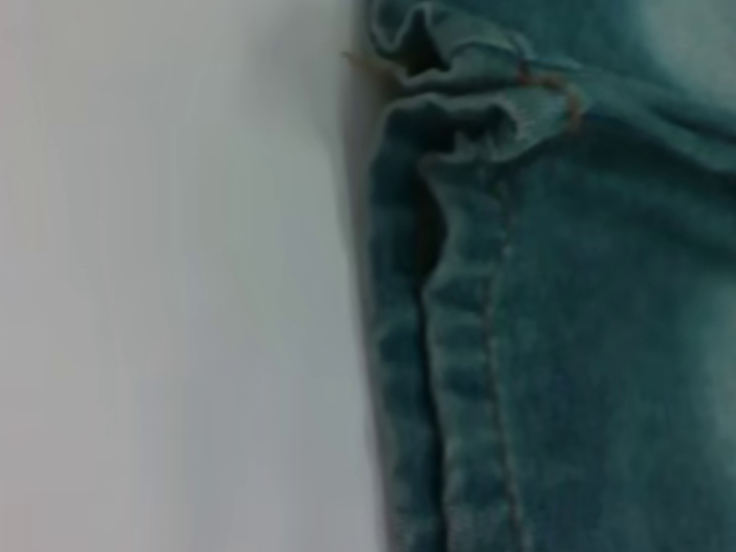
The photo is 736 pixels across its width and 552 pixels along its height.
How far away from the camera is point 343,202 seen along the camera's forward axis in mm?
229

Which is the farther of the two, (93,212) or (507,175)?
(507,175)

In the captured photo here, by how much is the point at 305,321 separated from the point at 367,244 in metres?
0.02

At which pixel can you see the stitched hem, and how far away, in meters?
(450, 341), 0.231 meters

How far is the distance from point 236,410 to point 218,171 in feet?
0.14

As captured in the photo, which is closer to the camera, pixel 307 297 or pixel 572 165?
pixel 307 297

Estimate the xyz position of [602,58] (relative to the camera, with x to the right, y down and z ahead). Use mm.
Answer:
(56, -53, 286)

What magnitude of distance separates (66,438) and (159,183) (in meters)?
0.04

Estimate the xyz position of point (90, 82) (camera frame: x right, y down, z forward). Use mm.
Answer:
(-45, -32, 201)

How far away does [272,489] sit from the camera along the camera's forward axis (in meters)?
0.20

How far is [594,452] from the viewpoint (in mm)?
248

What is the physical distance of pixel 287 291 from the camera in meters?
0.21

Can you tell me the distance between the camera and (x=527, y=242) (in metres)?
0.25

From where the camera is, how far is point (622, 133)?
0.843 feet

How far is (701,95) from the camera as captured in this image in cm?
30.6

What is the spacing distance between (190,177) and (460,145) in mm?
55

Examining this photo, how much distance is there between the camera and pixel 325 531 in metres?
0.21
